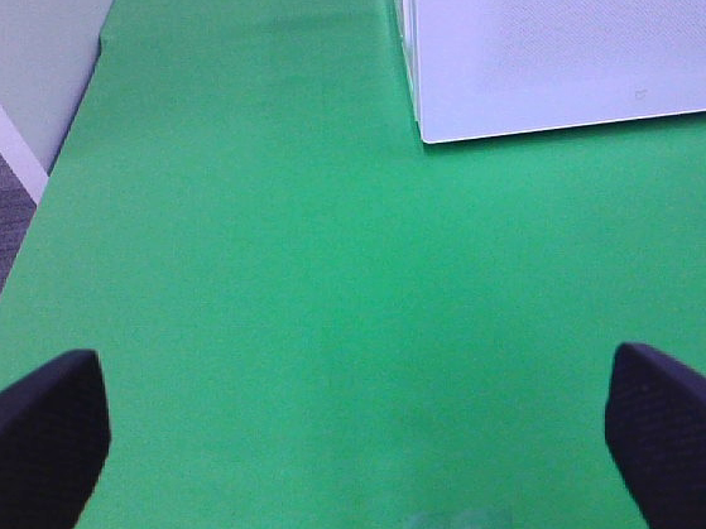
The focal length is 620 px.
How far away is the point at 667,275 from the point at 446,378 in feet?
0.556

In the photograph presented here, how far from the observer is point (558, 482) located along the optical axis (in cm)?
35.1

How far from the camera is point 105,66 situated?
27.65 inches

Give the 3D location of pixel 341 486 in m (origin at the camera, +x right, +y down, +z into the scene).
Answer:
(-0.006, 0.127, 0.366)

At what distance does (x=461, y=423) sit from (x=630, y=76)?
12.05 inches

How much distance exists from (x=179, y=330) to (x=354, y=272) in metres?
0.132

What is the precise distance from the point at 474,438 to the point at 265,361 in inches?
5.71

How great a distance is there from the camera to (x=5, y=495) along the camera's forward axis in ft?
0.299

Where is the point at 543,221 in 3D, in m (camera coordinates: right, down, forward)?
(0.144, -0.033, 0.470)

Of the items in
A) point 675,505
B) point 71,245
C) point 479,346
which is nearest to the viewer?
point 675,505

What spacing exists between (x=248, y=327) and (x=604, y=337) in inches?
9.41

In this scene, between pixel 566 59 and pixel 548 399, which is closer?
pixel 548 399

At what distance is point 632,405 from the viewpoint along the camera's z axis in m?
0.114

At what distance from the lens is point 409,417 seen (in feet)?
1.268

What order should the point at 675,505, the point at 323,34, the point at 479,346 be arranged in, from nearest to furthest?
the point at 675,505
the point at 479,346
the point at 323,34

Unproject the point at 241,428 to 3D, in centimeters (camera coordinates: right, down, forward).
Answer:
(-6.9, 10.2, 39.8)

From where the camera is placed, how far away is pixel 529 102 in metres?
0.500

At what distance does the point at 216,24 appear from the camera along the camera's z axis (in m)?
0.730

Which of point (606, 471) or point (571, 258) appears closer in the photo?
point (606, 471)

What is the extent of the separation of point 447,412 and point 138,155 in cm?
38.3

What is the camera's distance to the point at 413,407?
0.390 meters

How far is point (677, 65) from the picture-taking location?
0.478m

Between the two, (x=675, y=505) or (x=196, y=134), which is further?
(x=196, y=134)
